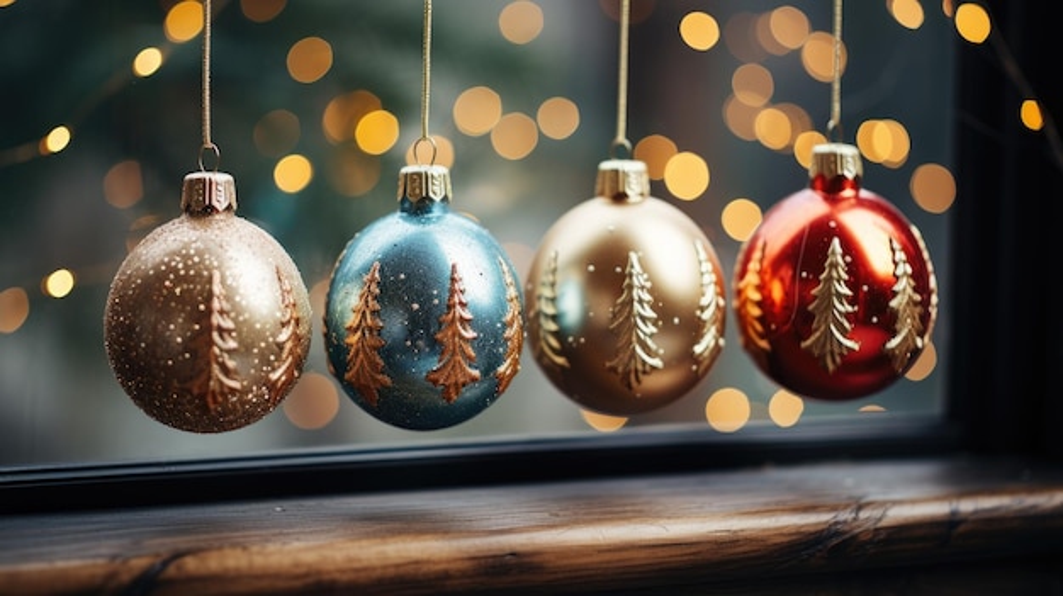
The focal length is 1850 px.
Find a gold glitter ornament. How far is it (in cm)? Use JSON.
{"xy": [206, 314], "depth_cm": 61.0}
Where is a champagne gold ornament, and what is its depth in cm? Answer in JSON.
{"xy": [624, 299], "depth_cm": 65.8}
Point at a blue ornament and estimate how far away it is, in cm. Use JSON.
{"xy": [423, 311], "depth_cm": 62.9}
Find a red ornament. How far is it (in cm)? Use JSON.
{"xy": [836, 286], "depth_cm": 67.3}
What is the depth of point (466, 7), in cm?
74.3
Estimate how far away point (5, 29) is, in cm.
67.5
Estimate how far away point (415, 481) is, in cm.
73.5
